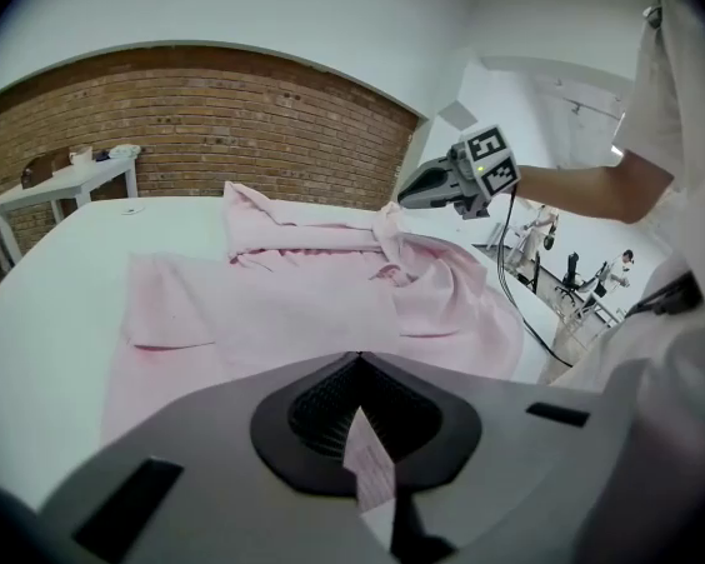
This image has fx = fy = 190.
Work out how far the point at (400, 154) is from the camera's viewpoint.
1469mm
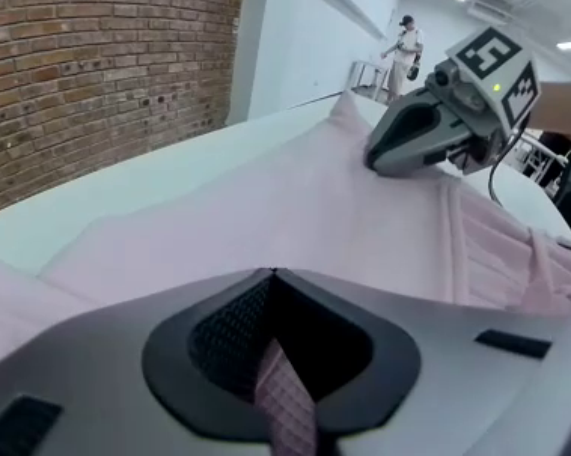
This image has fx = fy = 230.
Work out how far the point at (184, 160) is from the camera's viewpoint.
185mm
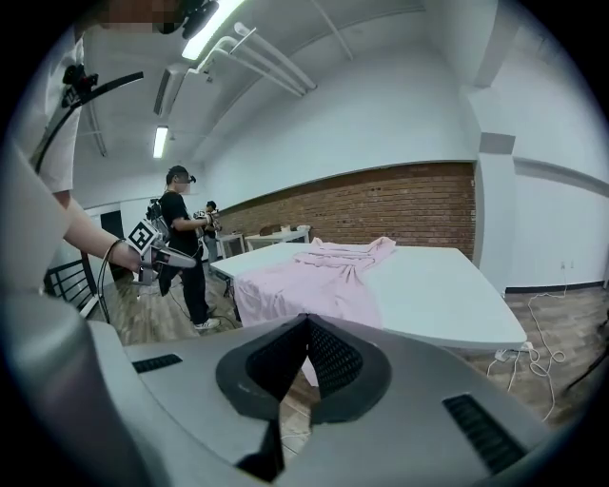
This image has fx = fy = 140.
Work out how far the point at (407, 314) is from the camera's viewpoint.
233mm
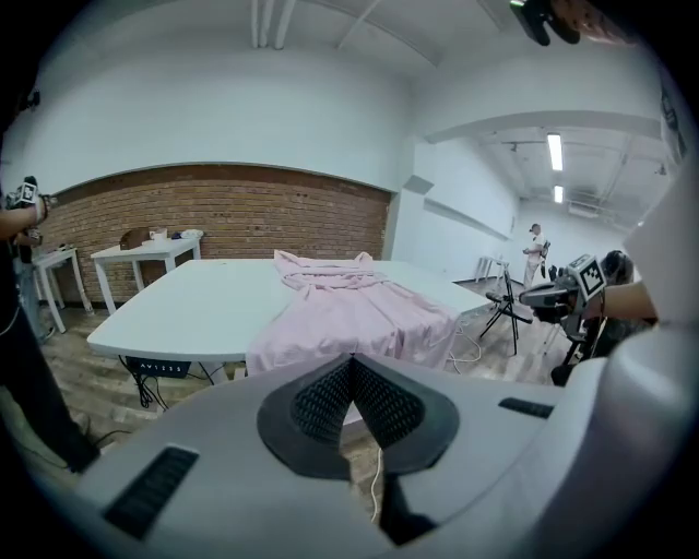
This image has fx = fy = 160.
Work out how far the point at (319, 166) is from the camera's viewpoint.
1389mm
